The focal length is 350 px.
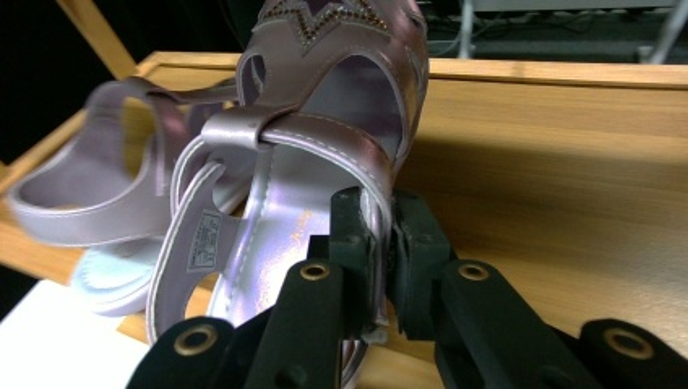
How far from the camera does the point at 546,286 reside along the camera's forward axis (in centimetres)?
14.0

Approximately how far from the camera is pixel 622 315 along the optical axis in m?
0.13

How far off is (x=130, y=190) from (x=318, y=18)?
0.319ft

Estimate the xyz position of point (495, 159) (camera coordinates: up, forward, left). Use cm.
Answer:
(1.9, 18.9, -8.2)

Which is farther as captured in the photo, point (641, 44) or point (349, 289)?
point (641, 44)

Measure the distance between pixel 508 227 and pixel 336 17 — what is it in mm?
119

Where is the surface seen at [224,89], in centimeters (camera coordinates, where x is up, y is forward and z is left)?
(5.5, 18.6, 6.3)

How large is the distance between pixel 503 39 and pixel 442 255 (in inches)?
81.27

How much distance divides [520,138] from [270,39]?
0.505 ft

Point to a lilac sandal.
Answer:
[325, 153]

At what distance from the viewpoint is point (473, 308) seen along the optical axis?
60 mm

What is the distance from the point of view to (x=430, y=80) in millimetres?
247

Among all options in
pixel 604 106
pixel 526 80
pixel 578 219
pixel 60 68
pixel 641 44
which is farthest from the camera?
pixel 641 44

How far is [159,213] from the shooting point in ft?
0.48

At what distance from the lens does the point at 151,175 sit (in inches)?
5.65

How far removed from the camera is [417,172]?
193mm

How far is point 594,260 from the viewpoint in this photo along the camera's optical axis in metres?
0.14

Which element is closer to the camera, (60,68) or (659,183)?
(659,183)
